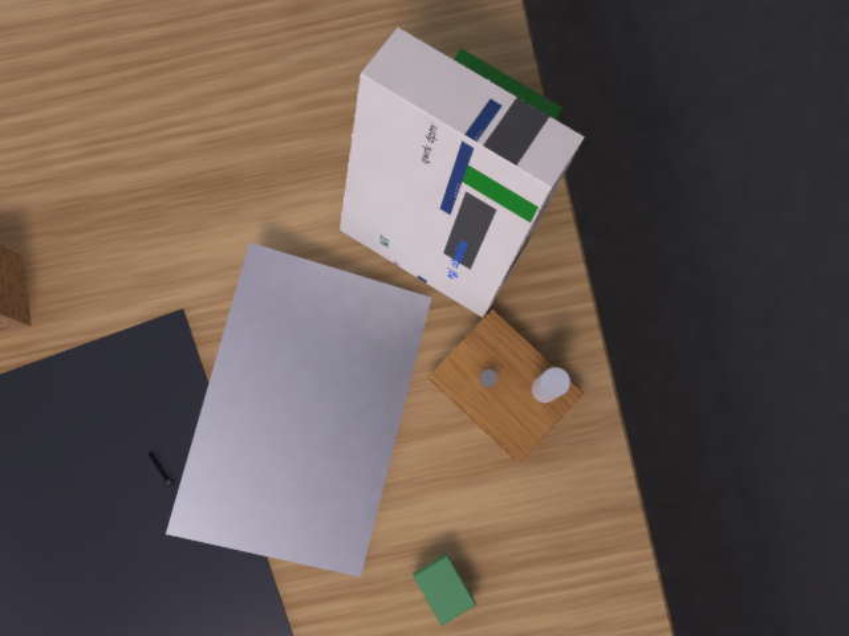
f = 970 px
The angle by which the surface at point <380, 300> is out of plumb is 73 deg.
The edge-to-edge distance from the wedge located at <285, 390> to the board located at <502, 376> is 0.009 meters.
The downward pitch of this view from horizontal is 81 deg.
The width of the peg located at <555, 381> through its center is 0.014 meters.
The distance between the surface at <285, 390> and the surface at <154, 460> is 0.082 meters.
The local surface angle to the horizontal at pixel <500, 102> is 15 deg.
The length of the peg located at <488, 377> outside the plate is 0.010 meters.
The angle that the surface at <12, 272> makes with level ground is 90 deg.
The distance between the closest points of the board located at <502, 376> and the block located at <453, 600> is 0.061 meters.
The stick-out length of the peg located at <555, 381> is 0.042 meters.
